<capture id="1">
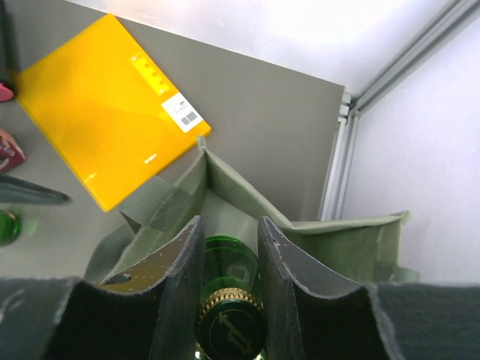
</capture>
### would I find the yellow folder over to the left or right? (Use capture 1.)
Left.

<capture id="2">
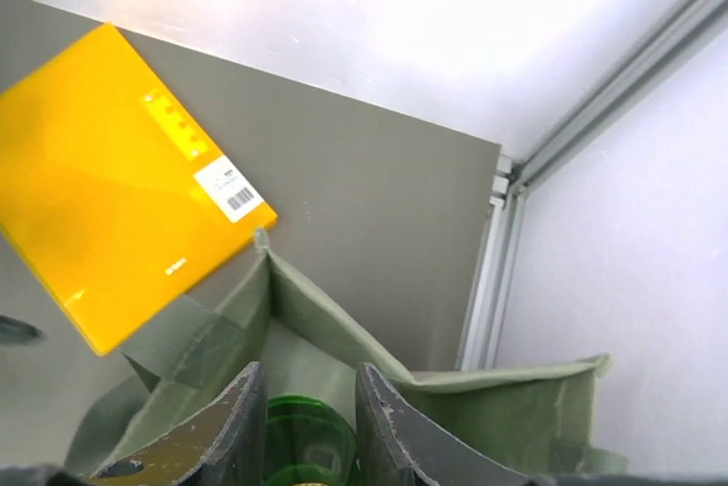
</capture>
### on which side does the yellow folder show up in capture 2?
Left.

